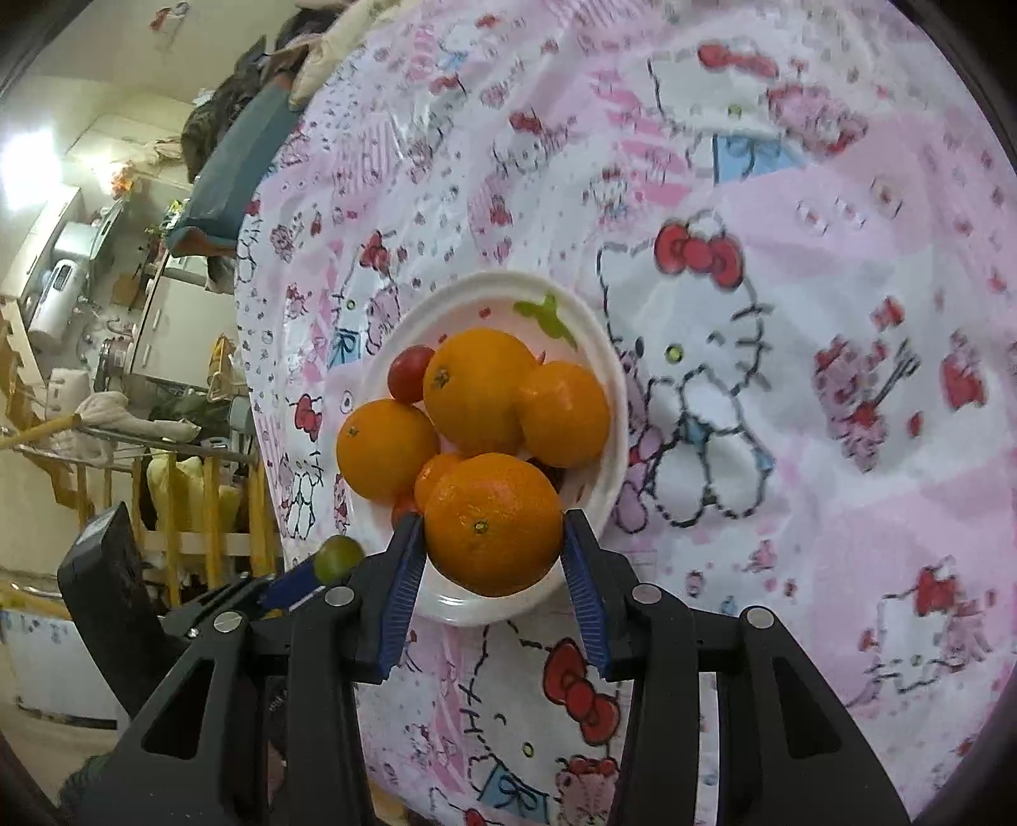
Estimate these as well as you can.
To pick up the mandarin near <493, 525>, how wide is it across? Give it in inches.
1.6 in
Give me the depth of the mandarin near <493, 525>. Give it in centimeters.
10.4 cm
